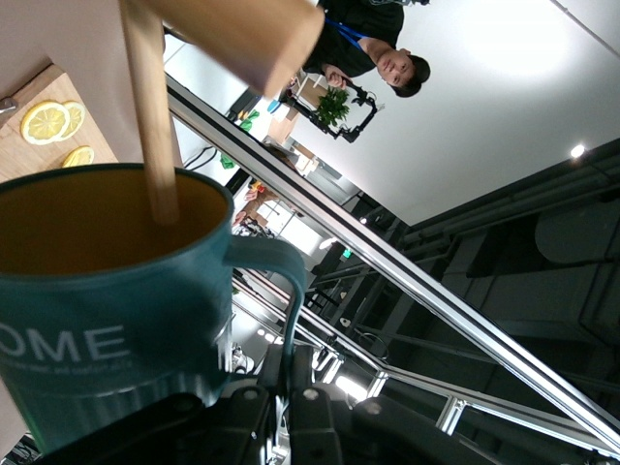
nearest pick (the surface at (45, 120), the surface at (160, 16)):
the surface at (160, 16)
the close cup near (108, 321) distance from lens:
94 mm
